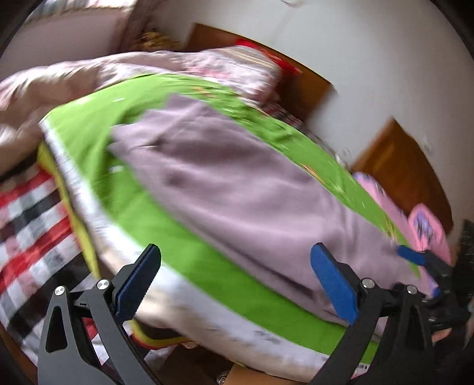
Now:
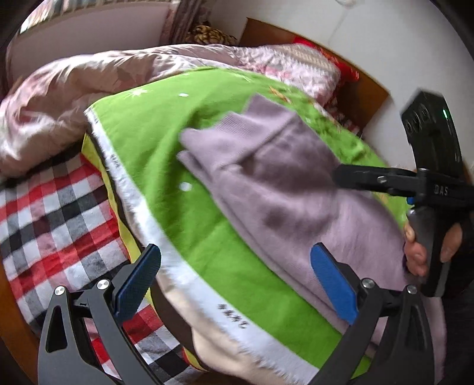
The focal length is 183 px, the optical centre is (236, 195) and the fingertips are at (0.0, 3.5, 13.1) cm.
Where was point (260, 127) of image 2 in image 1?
[171, 116]
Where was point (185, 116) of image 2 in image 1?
[117, 116]
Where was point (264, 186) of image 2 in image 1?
[174, 160]
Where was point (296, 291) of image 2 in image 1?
[204, 240]
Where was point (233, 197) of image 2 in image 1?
[147, 169]
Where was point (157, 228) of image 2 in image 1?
[94, 199]
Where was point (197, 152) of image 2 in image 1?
[122, 141]
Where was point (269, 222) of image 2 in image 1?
[177, 185]
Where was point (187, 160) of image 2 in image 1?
[115, 149]
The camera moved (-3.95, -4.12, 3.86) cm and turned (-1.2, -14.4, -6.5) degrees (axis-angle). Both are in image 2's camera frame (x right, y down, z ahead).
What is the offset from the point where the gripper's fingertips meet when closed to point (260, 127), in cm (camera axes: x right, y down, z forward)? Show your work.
Same point in image 1: (171, 116)
Lens distortion: too large to triangulate
Estimated depth ≈ 18.8 cm
Right of the camera ≈ 2.6 cm
Down from the camera ≈ -7.4 cm
Offset = (right, down, depth) − fingertips = (2.6, -7.4, 18.8) − (0.0, 3.5, 13.1) = (2.6, -10.9, 5.7) cm
Between the fingers? no
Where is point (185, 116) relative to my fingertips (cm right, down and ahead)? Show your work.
Same point in image 1: (117, 116)
Lens distortion: too large to triangulate
Estimated depth ≈ 21.4 cm
Right of the camera ≈ -6.6 cm
Down from the camera ≈ -10.2 cm
Offset = (right, down, depth) − fingertips = (-6.6, -10.2, 21.4) − (0.0, 3.5, 13.1) = (-6.6, -13.7, 8.3) cm
Between the fingers? no
